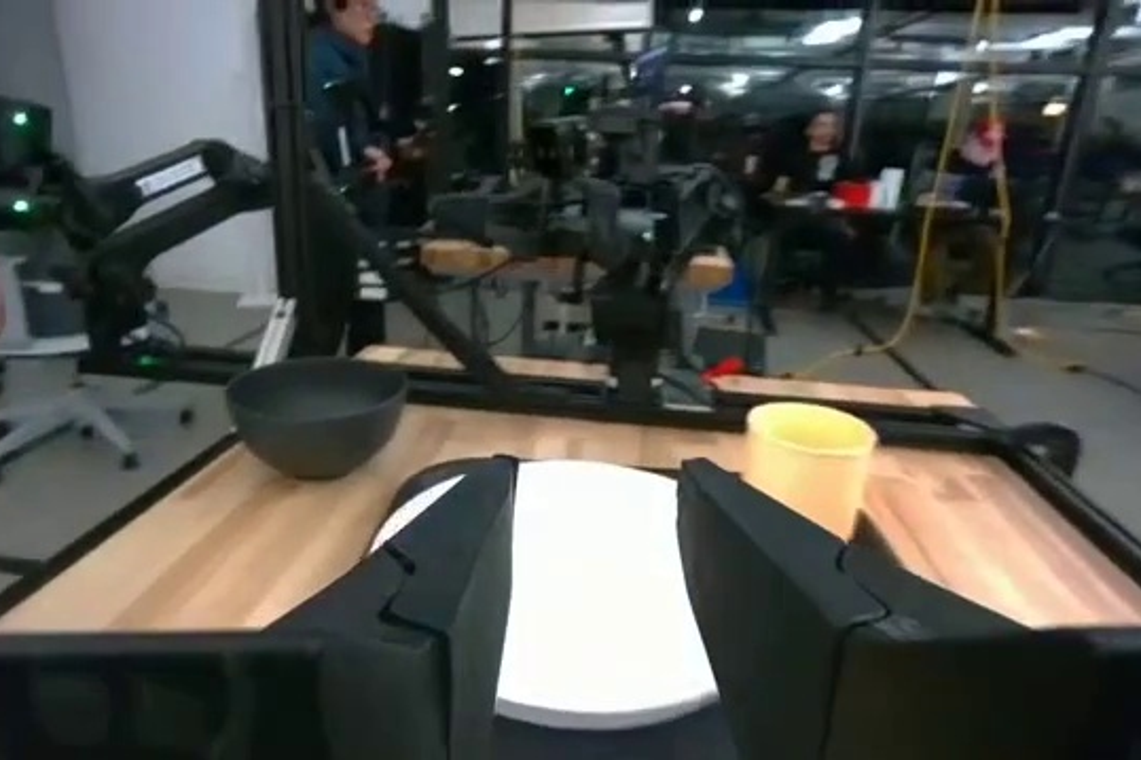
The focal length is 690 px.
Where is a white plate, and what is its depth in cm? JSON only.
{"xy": [591, 583], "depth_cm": 45.4}
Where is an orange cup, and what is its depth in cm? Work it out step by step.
Location: (809, 458)
Endpoints: (745, 434), (865, 483)
Span in the image = √((865 - 745)² + (483 - 434)²) = 130 px
Actual span ≈ 8.9 cm
Depth = focal length · actual span / span in the image = 690 · 8.9 / 130 = 47.2 cm
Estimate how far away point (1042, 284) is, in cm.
389.8
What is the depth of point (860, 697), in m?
0.060
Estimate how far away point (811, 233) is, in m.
3.780
